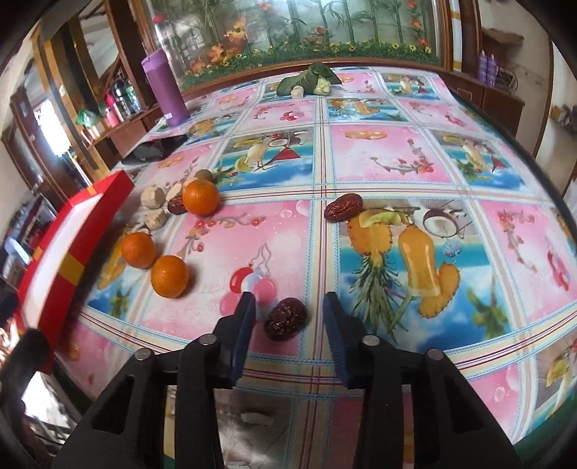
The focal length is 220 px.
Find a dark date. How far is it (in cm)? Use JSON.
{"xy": [285, 318], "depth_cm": 11.3}
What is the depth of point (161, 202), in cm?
22.6
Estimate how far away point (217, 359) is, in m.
0.071
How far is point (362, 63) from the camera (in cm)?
85.4
